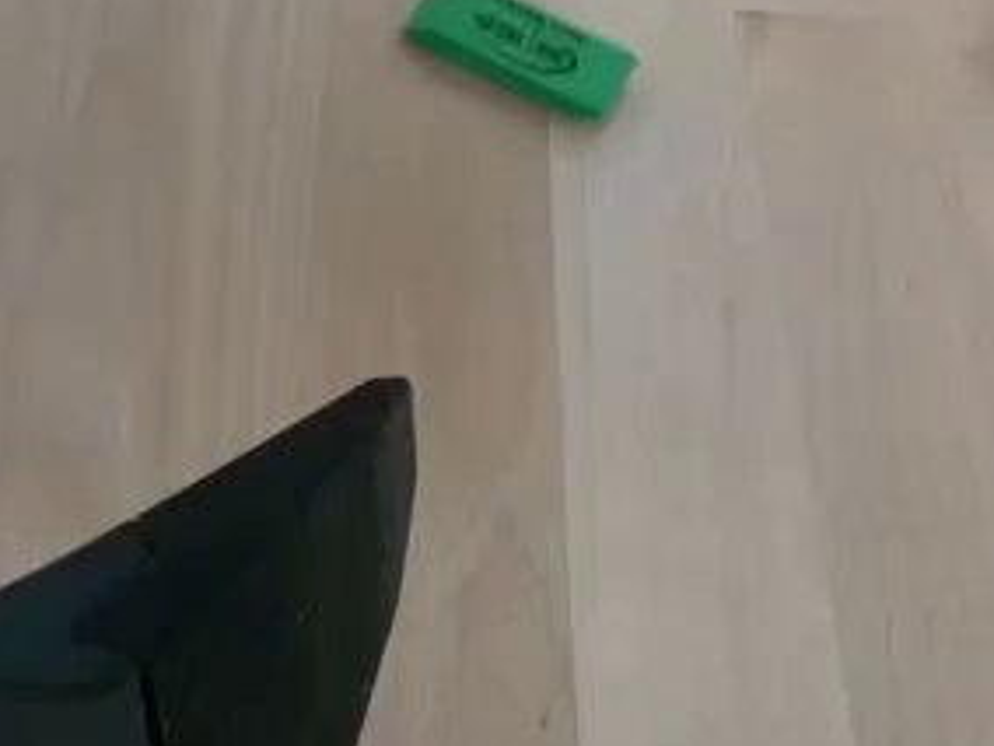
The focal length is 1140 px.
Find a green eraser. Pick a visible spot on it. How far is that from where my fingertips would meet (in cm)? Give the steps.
Where the fingertips would meet: at (717, 419), depth: about 10.9 cm
Green eraser: at (474, 26), depth: about 24.5 cm
Ahead = object depth - fingertip depth = 24.5 - 10.9 = 13.6 cm
Right of the fingertips: about -3.9 cm
Down from the fingertips: about -6.2 cm
Distance = sqrt(ahead^2 + right^2 + down^2) = sqrt(13.6^2 + (-3.9)^2 + (-6.2)^2) = 15.4 cm
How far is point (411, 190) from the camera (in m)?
0.226
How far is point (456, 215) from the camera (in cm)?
22.5
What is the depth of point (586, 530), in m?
0.196
